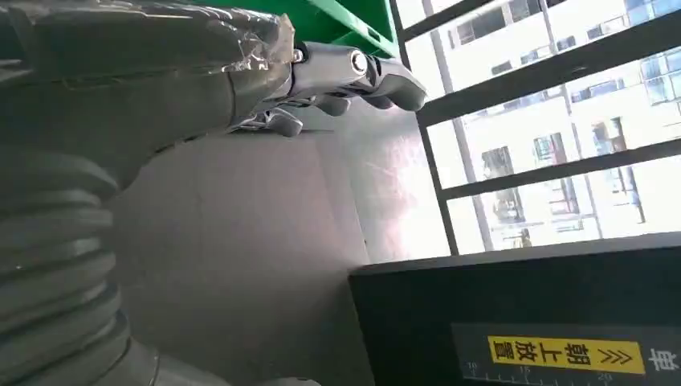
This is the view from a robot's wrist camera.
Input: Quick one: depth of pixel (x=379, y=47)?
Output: 0.303 meters
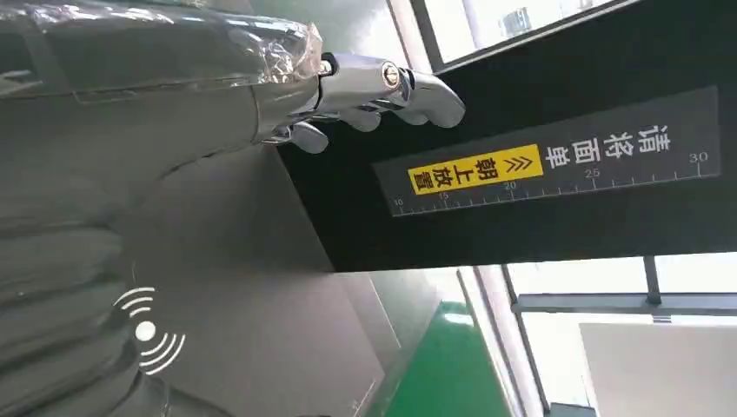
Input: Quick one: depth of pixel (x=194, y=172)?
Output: 0.261 meters
